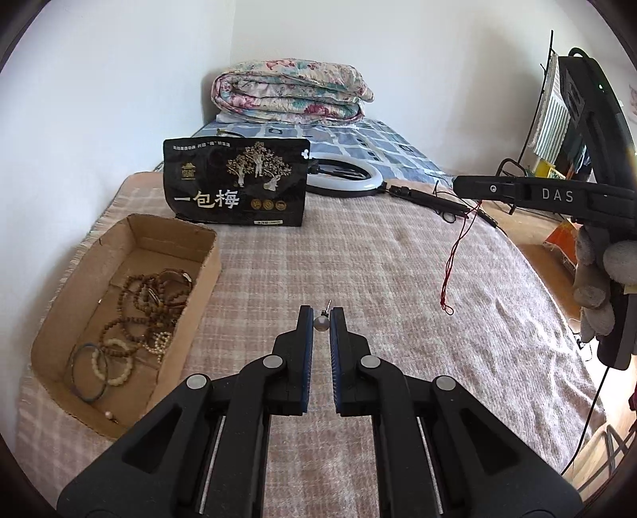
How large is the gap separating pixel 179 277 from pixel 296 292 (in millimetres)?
152

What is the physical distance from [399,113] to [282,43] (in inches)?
36.69

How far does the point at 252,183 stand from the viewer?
362 millimetres

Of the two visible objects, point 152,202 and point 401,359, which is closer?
point 401,359

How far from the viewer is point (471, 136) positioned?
1.60 meters

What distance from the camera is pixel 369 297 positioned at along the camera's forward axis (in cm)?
31.8

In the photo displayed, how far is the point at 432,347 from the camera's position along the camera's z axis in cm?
26.6

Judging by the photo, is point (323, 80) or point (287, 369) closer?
point (287, 369)

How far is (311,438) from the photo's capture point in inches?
7.05

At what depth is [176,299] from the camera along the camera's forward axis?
259 mm

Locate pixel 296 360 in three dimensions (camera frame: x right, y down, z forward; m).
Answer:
(-0.008, 0.040, 0.082)

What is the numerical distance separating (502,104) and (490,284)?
2.07 metres

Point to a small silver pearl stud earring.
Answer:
(321, 323)

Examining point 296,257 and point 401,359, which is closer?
point 401,359

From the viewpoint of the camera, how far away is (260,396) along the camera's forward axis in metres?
0.06

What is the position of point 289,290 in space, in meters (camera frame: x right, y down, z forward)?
(-0.038, 0.050, 0.310)

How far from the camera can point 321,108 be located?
1.01 meters

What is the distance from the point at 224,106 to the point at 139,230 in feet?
2.90
